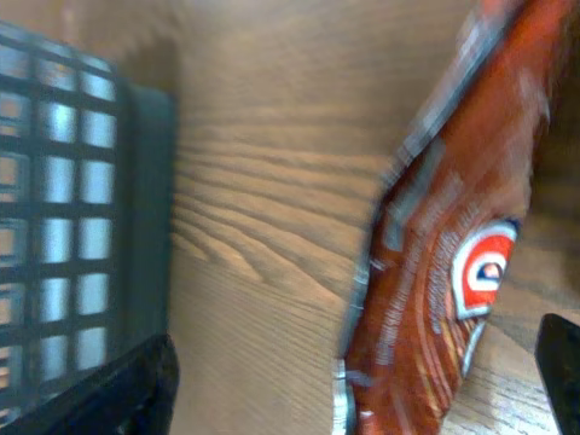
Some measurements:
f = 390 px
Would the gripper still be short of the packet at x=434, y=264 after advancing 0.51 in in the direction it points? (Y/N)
Y.
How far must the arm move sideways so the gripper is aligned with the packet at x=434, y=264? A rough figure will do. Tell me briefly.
From here, 1 in to the right.
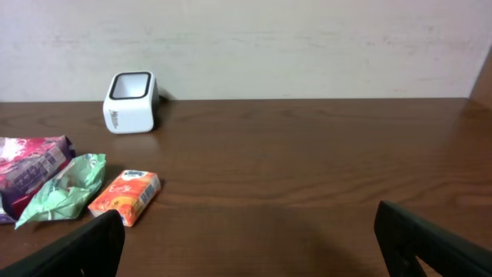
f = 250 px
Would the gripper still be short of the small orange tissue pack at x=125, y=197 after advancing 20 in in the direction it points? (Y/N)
N.
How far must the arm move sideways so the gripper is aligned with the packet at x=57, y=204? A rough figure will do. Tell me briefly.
From here, 8 in to the left.
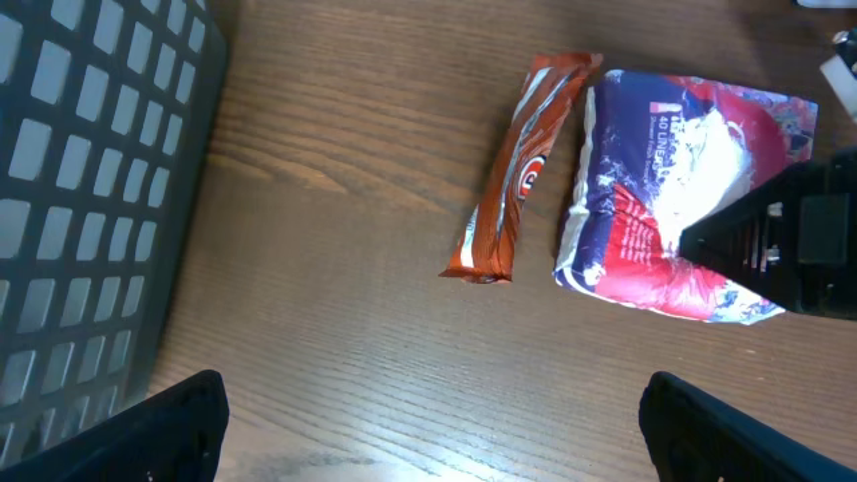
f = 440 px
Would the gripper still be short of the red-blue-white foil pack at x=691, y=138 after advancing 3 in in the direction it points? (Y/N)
Y.
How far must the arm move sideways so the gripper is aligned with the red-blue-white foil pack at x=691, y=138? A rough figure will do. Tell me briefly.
From here, 6 in to the right.
